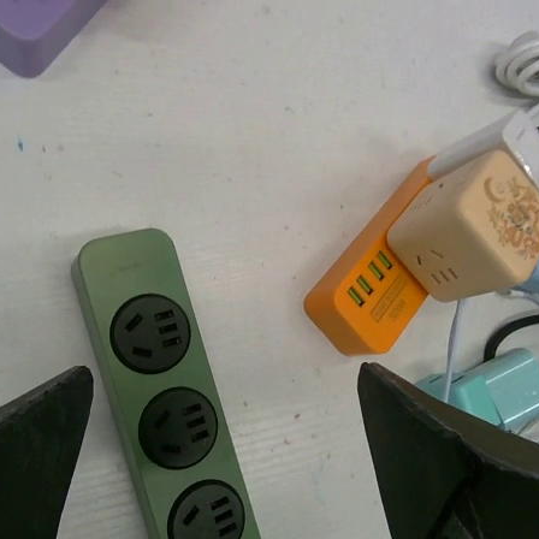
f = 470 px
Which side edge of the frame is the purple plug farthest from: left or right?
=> right
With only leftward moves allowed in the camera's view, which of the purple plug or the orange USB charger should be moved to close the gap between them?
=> the orange USB charger
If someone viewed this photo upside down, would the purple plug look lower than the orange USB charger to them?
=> yes
